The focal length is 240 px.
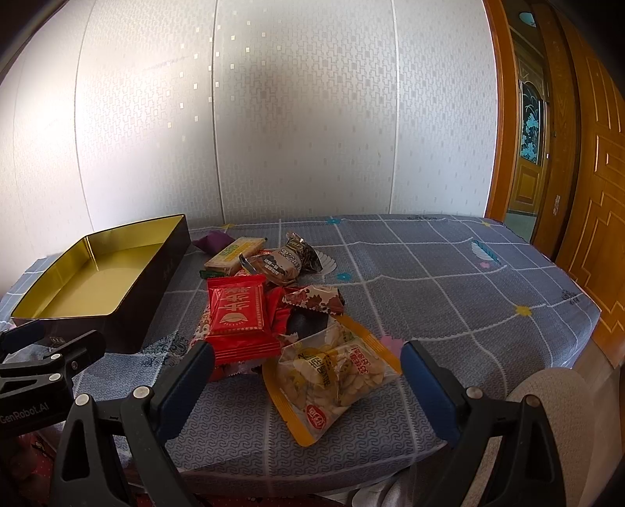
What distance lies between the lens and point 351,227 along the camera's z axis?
1.403ft

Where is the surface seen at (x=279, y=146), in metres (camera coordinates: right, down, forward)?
(-0.057, -0.260, 0.439)

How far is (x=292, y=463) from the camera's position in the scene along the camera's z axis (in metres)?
0.118

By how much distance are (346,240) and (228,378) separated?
0.285m

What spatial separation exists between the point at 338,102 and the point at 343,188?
19.5cm

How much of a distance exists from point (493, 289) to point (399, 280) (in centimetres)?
14.6

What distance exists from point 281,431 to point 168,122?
1.822ft

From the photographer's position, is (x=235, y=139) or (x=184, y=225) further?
(x=235, y=139)

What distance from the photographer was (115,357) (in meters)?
0.177

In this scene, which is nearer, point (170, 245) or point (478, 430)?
point (478, 430)

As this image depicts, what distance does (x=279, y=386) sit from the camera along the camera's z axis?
15.4 centimetres

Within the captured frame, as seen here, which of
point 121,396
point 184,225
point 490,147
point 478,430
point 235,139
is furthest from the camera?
point 490,147

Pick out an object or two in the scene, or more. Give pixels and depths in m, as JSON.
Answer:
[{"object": "tabletop", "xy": [449, 281], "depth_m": 0.283}]

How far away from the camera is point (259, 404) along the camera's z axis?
0.517ft

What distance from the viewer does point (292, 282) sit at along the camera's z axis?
0.276m

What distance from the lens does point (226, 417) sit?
5.74 inches

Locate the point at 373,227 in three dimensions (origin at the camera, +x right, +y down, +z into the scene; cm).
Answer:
(12.1, -8.5, 43.1)

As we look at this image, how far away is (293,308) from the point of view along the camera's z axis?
0.683ft
